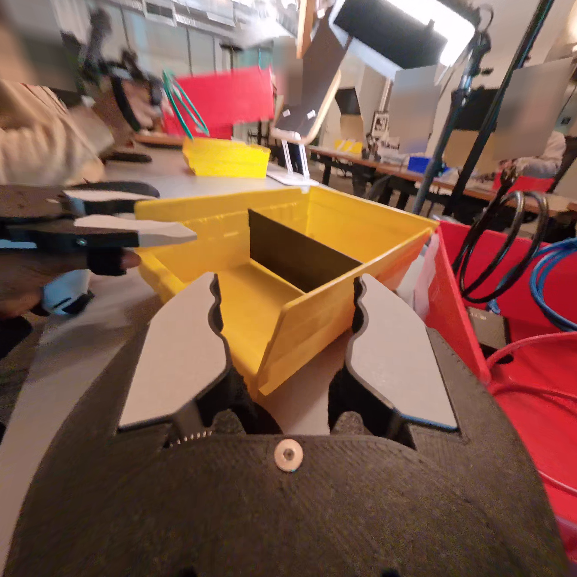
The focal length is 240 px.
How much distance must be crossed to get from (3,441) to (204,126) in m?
0.602

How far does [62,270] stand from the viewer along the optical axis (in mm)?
195

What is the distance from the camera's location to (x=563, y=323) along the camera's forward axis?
0.789 feet

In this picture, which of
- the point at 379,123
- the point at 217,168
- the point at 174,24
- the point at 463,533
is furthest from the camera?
the point at 174,24

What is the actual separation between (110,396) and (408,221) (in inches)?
13.75

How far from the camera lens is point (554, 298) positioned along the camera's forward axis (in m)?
0.311

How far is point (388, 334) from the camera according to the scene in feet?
0.281

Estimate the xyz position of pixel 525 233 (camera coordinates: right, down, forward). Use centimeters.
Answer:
(218.8, -51.3, 223.8)

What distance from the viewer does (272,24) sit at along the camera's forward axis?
4.721 metres

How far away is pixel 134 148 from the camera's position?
3.828 ft

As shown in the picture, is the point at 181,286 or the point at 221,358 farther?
the point at 181,286

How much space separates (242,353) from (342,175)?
207.09 inches

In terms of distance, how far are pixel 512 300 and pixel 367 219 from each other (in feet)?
0.731

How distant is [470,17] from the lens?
430 mm

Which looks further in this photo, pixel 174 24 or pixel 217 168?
pixel 174 24

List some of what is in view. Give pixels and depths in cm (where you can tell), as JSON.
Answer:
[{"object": "red cord", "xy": [530, 340]}, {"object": "white stand", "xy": [295, 159]}, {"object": "red bin", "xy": [449, 299], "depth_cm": 17.4}]

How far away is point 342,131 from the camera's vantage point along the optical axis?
2558 millimetres

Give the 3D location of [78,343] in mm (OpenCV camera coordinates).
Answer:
(-189, 50, 218)
